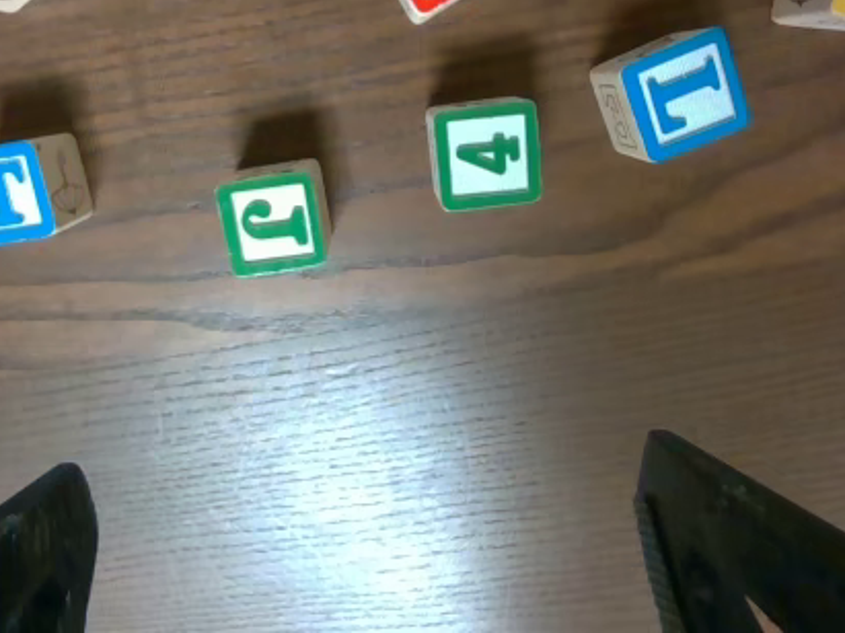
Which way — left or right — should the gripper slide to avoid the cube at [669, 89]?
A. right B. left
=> B.
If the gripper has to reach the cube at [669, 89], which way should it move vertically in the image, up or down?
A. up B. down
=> A.
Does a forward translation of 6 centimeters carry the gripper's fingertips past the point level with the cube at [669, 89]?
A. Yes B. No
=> B.
